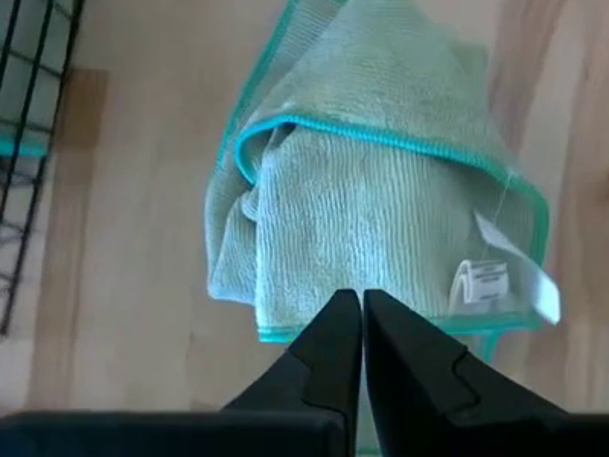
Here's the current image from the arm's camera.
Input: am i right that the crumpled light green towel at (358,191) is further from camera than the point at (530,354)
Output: no
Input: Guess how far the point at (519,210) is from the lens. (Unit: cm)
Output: That's 19.8 centimeters.
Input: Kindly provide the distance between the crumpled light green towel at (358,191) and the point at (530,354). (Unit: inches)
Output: ~5.4 inches
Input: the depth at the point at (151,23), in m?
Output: Maybe 0.262 meters.
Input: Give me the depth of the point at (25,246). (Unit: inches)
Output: Maybe 10.8 inches.
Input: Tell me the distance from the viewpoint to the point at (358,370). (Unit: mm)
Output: It's about 73 millimeters away.
